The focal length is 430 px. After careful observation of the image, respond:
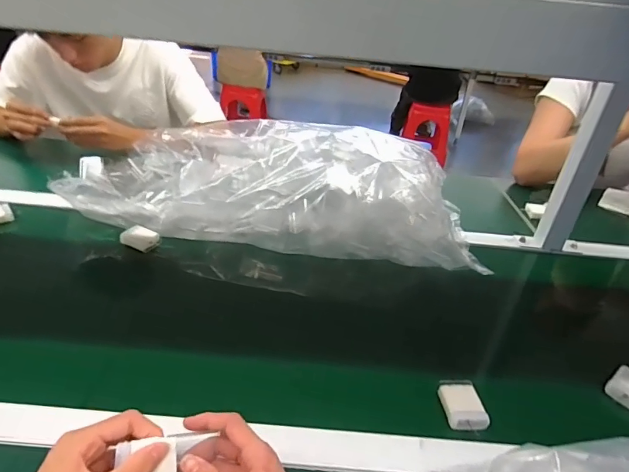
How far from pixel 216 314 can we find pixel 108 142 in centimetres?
46.2

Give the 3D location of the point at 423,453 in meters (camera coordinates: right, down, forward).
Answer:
(0.111, 0.221, 0.433)

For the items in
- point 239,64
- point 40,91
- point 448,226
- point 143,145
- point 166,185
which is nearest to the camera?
point 448,226

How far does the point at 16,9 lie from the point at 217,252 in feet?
1.761

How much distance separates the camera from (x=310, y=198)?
0.691m

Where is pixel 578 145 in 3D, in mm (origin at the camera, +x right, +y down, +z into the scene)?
(428, -146, 689)

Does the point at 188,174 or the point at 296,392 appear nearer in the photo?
the point at 296,392

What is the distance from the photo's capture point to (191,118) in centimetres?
102.9

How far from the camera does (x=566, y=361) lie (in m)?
1.180

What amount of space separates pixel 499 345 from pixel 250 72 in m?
2.333

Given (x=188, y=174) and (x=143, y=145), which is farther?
(x=143, y=145)

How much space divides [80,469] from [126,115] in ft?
3.054

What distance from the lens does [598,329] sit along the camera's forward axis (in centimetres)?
110.0

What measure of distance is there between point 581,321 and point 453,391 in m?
0.876

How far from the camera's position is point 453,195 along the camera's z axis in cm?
175.2

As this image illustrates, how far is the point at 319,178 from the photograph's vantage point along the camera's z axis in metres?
0.704

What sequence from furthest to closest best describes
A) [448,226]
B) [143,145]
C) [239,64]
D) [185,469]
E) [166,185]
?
[239,64] → [143,145] → [166,185] → [448,226] → [185,469]

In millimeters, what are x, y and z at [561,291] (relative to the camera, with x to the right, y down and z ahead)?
(711, 161, 1223)

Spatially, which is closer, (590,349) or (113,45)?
(113,45)

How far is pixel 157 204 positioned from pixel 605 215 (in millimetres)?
961

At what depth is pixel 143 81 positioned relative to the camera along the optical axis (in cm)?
102.5

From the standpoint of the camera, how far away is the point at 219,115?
3.547 feet

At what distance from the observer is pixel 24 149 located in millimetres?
1045
